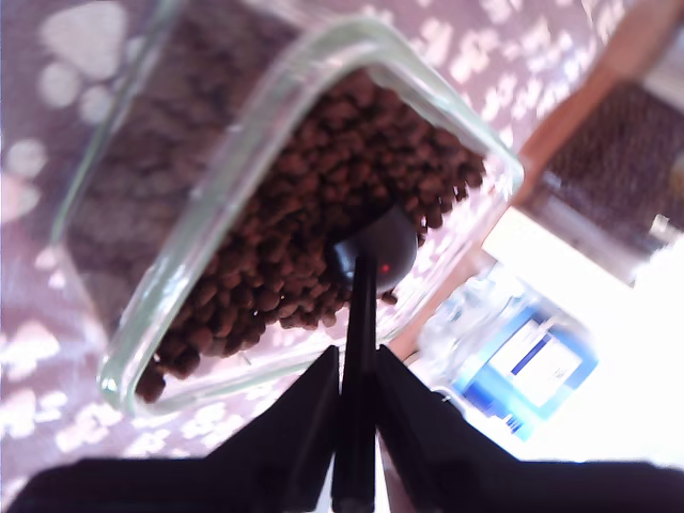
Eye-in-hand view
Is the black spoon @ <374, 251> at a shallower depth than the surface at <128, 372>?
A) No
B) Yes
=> A
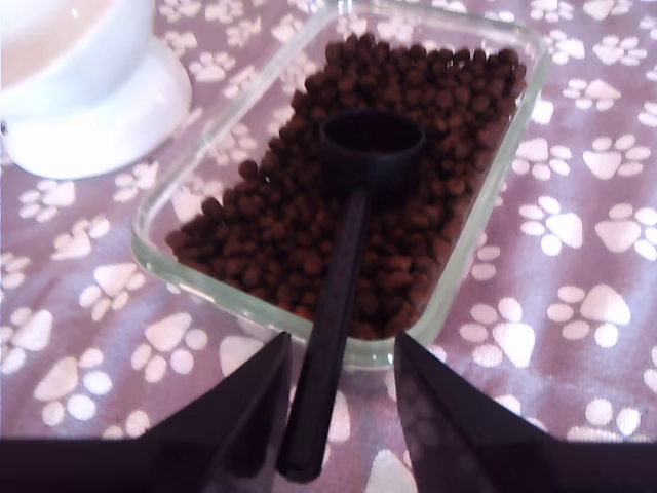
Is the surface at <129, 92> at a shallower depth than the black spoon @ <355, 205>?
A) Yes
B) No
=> B
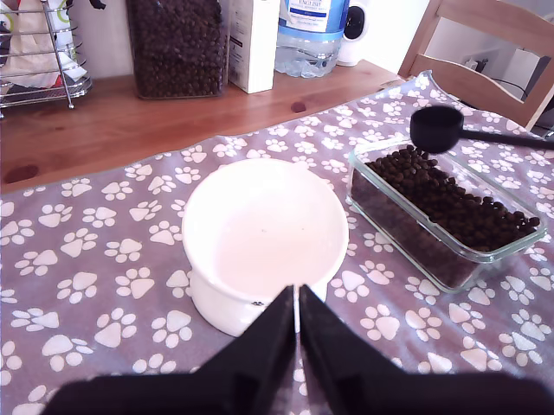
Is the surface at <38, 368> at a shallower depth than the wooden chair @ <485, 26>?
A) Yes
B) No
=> A
